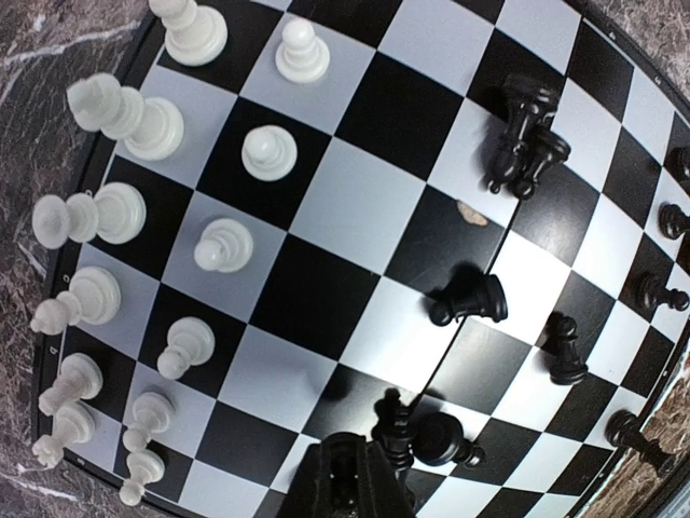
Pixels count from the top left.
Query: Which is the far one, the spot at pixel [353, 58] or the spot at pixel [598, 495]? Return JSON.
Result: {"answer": "spot at pixel [598, 495]"}
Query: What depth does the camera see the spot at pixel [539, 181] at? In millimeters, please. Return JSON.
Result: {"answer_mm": 111}
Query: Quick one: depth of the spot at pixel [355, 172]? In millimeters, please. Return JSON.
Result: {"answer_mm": 107}
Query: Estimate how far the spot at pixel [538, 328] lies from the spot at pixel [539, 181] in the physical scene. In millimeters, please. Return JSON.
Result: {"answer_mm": 52}
